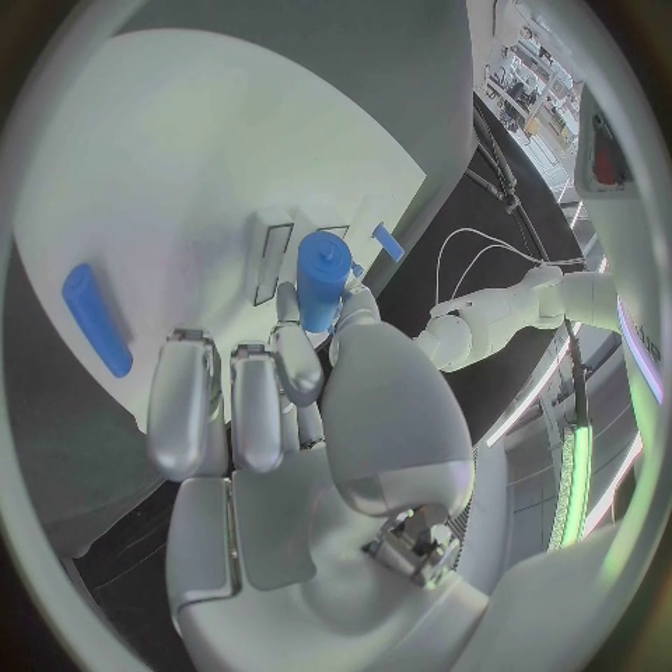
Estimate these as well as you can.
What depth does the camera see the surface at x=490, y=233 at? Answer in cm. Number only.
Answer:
48.2
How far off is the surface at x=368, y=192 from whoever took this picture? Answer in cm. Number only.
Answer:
15.7
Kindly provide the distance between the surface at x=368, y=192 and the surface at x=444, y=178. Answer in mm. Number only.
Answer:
325
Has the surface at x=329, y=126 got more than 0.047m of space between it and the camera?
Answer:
Yep.
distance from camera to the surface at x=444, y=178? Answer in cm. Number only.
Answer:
32.1
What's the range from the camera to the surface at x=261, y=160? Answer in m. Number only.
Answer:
0.070
